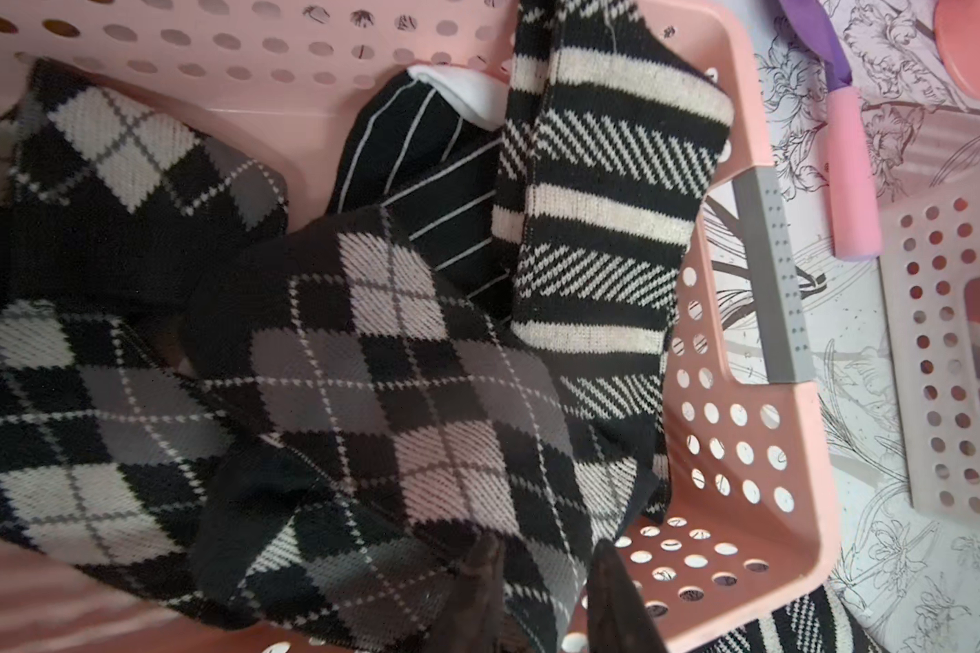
[request] Left or right in the image: which way should the pinstriped sock at 411,161 be moved to line up with the gripper?
[reply] right
[request] the spot where the pinstriped sock at 411,161 is: what camera-relative move (left/right, up/down, forward/back) gets the pink basket at 819,461 there? Measure in centimetres.
[reply] left 15.8cm; up 11.1cm; forward 3.2cm
[request] Which lateral direction increases the gripper's distance from the black-and-grey argyle sock at 411,384?
[reply] right
[request] Would moving right or moving left take the gripper away from the striped sock at 596,184?
[reply] left
[request] Moving the gripper 5cm ahead, are its fingertips carried past the striped sock at 596,184? Reply YES or NO.
[reply] NO
[request] From what you can see on screen, is the pink basket at 819,461 up or down from the striped sock at 596,184?
[reply] down
[request] In the wrist camera image, which vertical direction is the black-and-grey argyle sock at 411,384 from the striped sock at 596,184? Reply with down or up.
[reply] down
